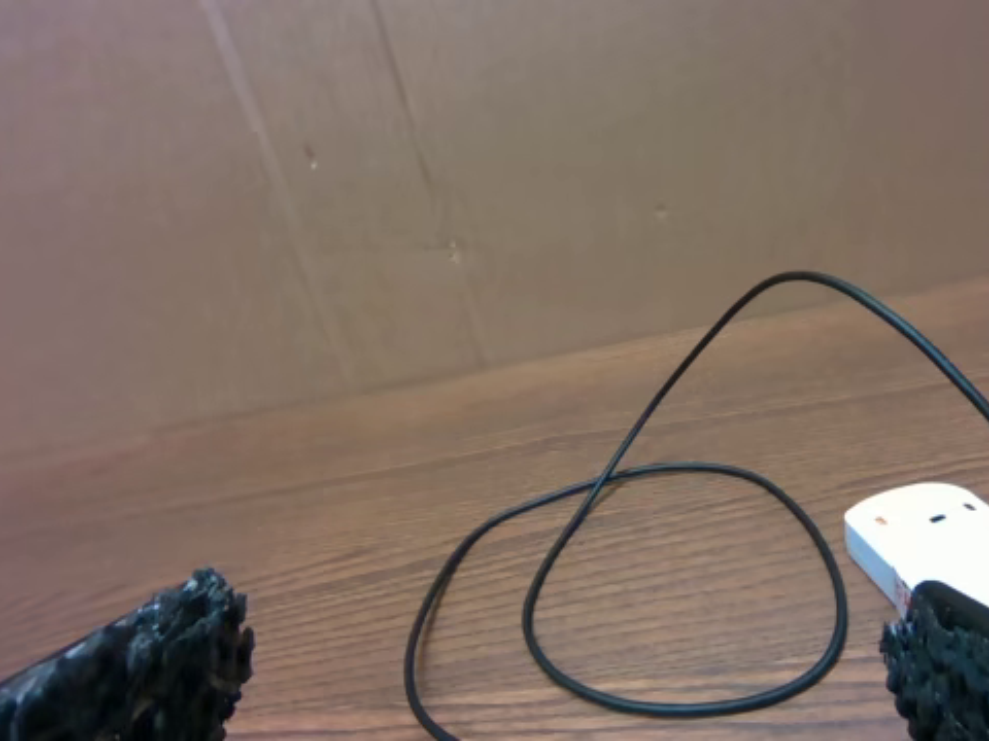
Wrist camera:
(1) how far forward must the claw go to be level with the white elongated plastic power strip at [928, 534]
Reply in plain English.
Solution: Moving straight along its axis, the tool tip reaches the level of the white elongated plastic power strip at [928, 534] after 0.173 m.
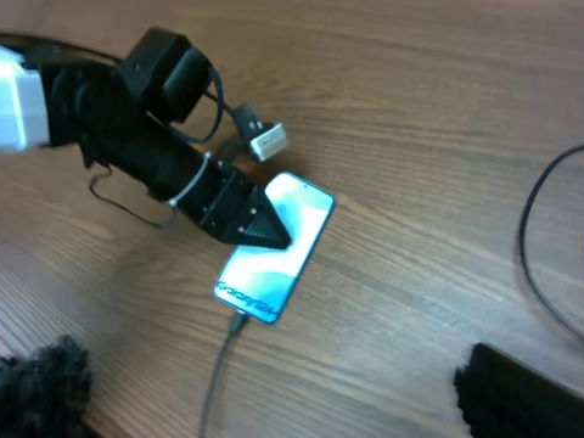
(2) how far forward must the claw go to be level with the phone at [263, 269]
Reply in plain English.
Solution: Moving straight along its axis, the tool tip reaches the level of the phone at [263, 269] after 0.307 m.
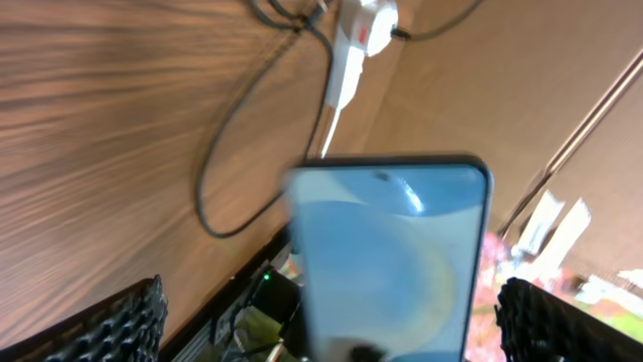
(3) how far forward must the claw go to be level with the phone at [389, 214]
Reply in plain English.
Solution: Moving straight along its axis, the tool tip reaches the level of the phone at [389, 214] after 0.033 m.
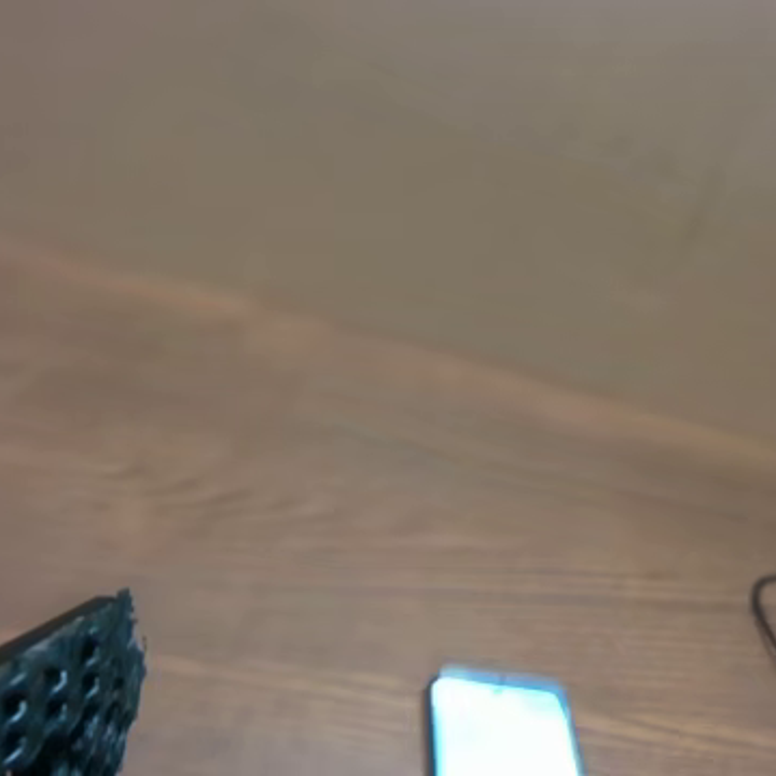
(4) how far forward must the claw go to be level with the phone at [499, 712]
Reply in plain English.
Solution: Moving straight along its axis, the tool tip reaches the level of the phone at [499, 712] after 0.172 m.
